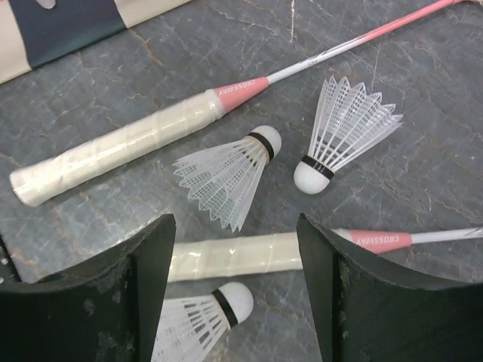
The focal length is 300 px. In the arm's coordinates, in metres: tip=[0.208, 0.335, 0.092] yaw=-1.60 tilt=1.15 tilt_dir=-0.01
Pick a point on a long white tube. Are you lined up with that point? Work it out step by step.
Long white tube: pixel (223, 258)
Spot straight below the gripper: (239, 235)
Gap right in the picture ≈ -0.011 m
Gap up in the picture ≈ -0.015 m
Picture right, in the arm's axes = (cos(yaw), sin(yaw)) = (cos(-1.60), sin(-1.60)) = (-0.029, -1.000)
Picture up, in the arm's axes = (-sin(yaw), cos(yaw)) = (1.000, -0.029)
Move = gap right × picture right + gap up × picture up = -0.011 × (-0.029, -1.000) + (-0.015) × (1.000, -0.029) = (-0.015, 0.011) m
Target = tip + move = (0.208, 0.335) + (-0.015, 0.011) = (0.193, 0.346) m
Distance to move = √((-0.015)² + 0.011²) = 0.019 m
Lined up (within 0.02 m)? 0.019 < 0.02, so yes
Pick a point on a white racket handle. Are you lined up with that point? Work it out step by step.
White racket handle: pixel (38, 182)
Spot straight below the gripper: (239, 235)
Gap right in the picture ≈ -0.148 m
Gap up in the picture ≈ 0.039 m
Picture right, in the arm's axes = (cos(yaw), sin(yaw)) = (cos(-1.60), sin(-1.60)) = (-0.029, -1.000)
Picture up, in the arm's axes = (-sin(yaw), cos(yaw)) = (1.000, -0.029)
Move = gap right × picture right + gap up × picture up = -0.148 × (-0.029, -1.000) + 0.039 × (1.000, -0.029) = (0.043, 0.147) m
Target = tip + move = (0.208, 0.335) + (0.043, 0.147) = (0.251, 0.482) m
Distance to move = √(0.043² + 0.147²) = 0.153 m
Lined up (within 0.02 m)? 0.153 ≥ 0.02, so no
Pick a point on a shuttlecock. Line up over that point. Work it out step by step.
Shuttlecock: pixel (352, 122)
Spot straight below the gripper: (239, 235)
Gap right in the picture ≈ 0.076 m
Gap up in the picture ≈ 0.070 m
Picture right, in the arm's axes = (cos(yaw), sin(yaw)) = (cos(-1.60), sin(-1.60)) = (-0.029, -1.000)
Picture up, in the arm's axes = (-sin(yaw), cos(yaw)) = (1.000, -0.029)
Move = gap right × picture right + gap up × picture up = 0.076 × (-0.029, -1.000) + 0.070 × (1.000, -0.029) = (0.068, -0.078) m
Target = tip + move = (0.208, 0.335) + (0.068, -0.078) = (0.276, 0.257) m
Distance to move = √(0.068² + (-0.078)²) = 0.103 m
Lined up before the move (within 0.02 m)? 0.103 ≥ 0.02, so no
